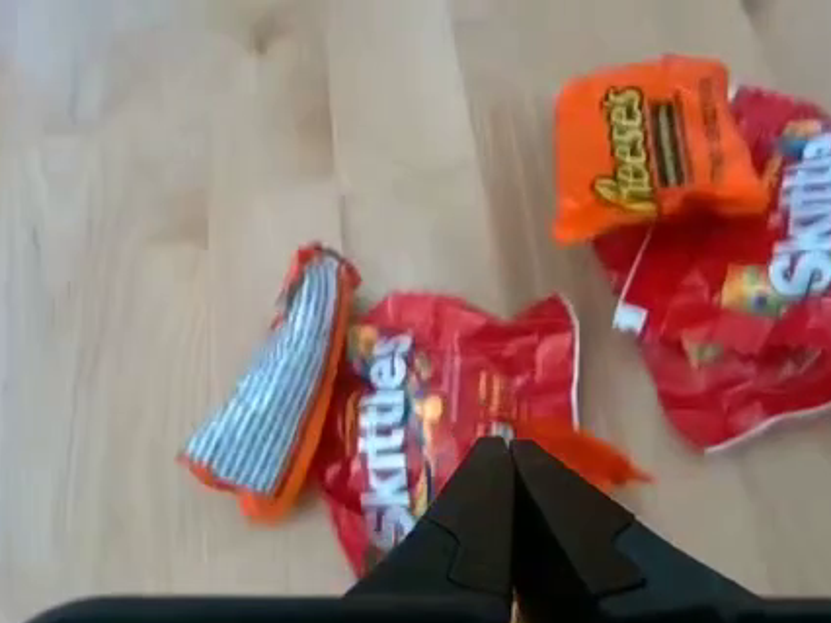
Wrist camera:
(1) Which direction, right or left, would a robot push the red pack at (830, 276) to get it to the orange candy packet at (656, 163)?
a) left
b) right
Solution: a
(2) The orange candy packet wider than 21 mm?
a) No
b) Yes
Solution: b
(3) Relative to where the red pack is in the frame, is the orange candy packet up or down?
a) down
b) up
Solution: b
